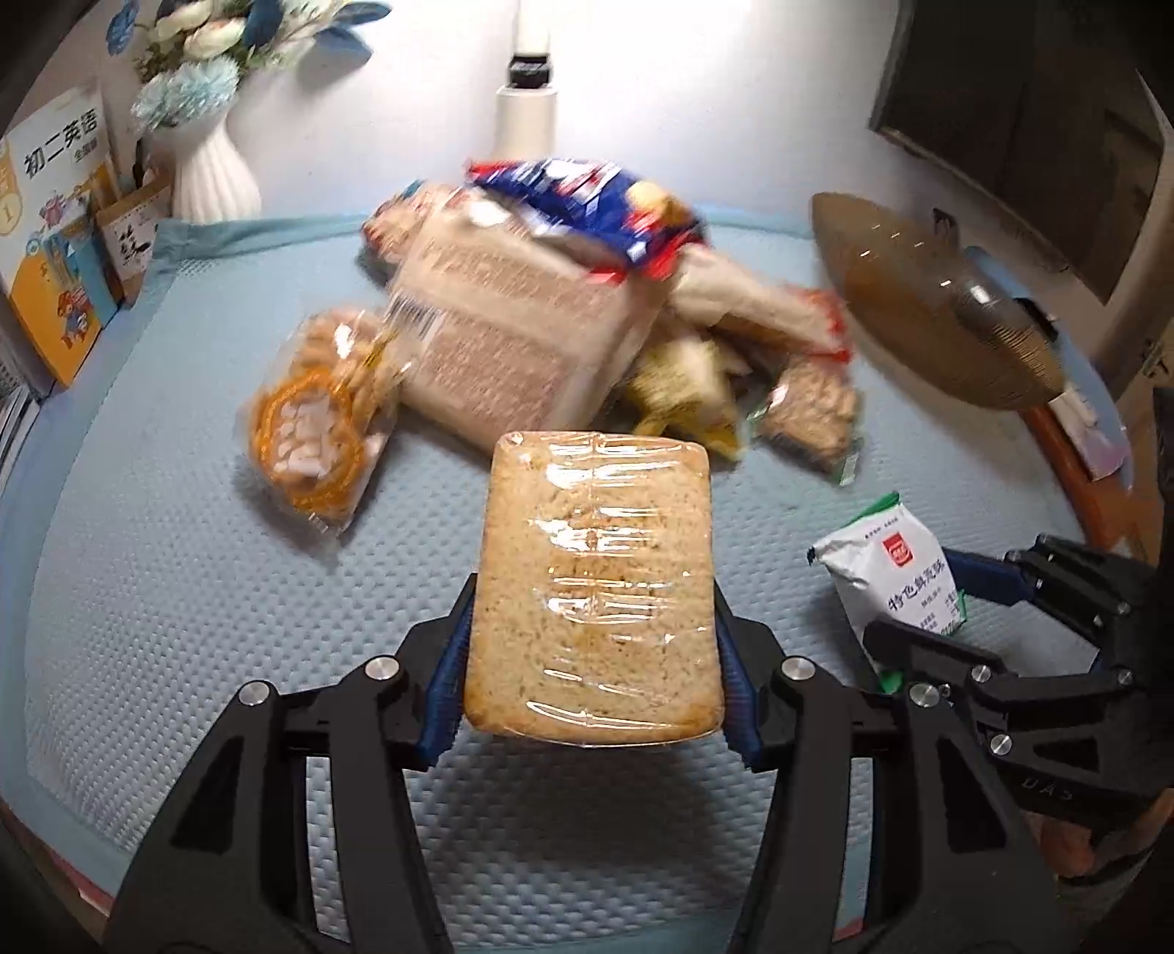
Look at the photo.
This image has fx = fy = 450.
To get the beige bread packet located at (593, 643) over to the blue chip bag located at (605, 203), would it have to move closer to the camera or farther from the camera?
farther
Relative to where the beige bread packet is in the frame, is the blue chip bag located at (605, 203) up or down?
up
Is the beige bread packet narrow enough to fit in a gripper that opens to 0.1 m? Answer yes or no.
yes
